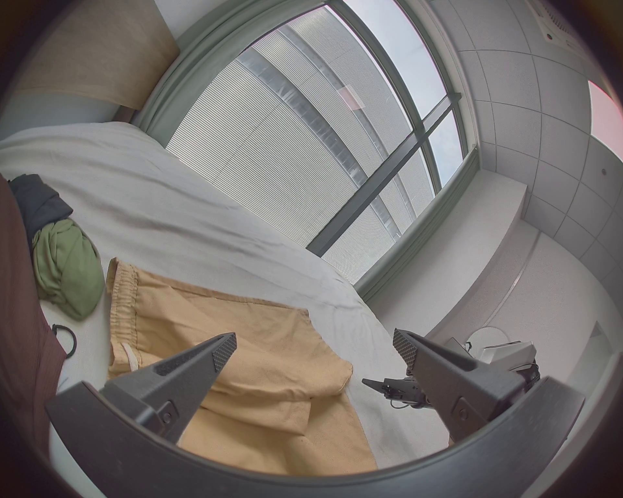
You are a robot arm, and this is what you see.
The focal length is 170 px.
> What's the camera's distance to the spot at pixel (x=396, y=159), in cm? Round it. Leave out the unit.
134
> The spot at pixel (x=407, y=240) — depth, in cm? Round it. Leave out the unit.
174
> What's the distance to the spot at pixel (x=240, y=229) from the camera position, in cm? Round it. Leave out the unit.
65
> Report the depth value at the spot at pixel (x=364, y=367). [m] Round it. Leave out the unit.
0.46
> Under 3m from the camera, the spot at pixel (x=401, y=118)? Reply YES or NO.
YES.
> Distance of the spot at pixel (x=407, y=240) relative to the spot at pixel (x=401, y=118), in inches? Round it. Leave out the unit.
50
